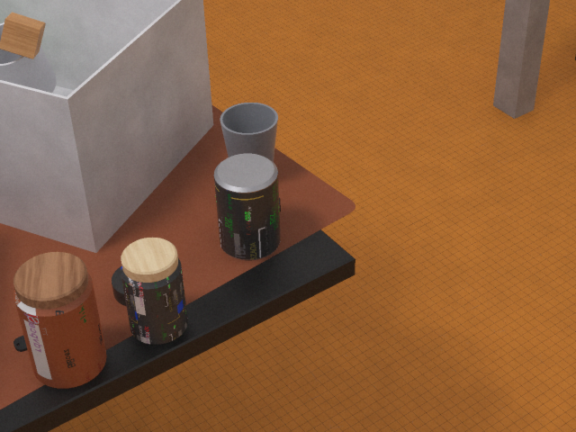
Give the depth of the point at column 22, row 409 relative to the camera.
1) 0.50 meters
2) 1.07 meters

2

Looking at this photo, is the jar near column 59, row 319 farther from the camera than the block near column 22, row 35?
1) No
2) Yes

1

Need the closer of the point at column 162, row 154 and the point at column 71, row 384 to the camera.
1) the point at column 162, row 154
2) the point at column 71, row 384

2

